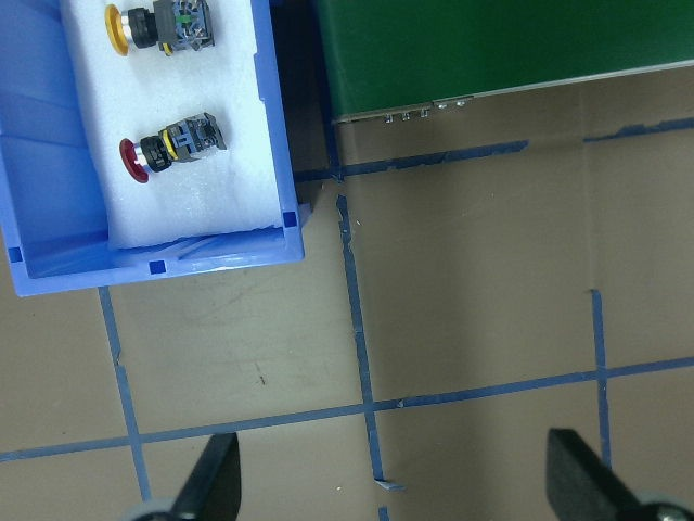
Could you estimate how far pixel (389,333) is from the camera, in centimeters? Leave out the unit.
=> 50.1
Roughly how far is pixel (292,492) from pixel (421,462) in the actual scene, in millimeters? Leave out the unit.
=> 138
